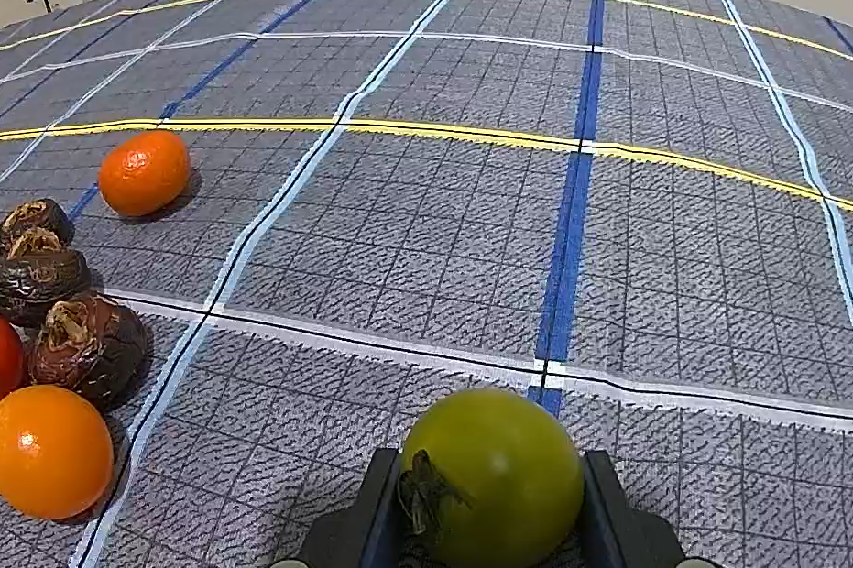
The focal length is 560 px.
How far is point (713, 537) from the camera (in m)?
0.116
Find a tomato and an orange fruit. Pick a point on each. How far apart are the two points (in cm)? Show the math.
Tomato: at (490, 486), depth ≈ 9.5 cm
Orange fruit: at (47, 445), depth ≈ 10.1 cm
Offset across the image ≈ 10.5 cm
Depth offset = 10.1 - 9.5 = 0.6 cm
Distance = √(offset across the image² + depth offset²) = √(10.5² + 0.6²) = 10.5 cm
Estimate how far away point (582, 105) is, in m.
0.236
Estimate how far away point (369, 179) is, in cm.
20.1
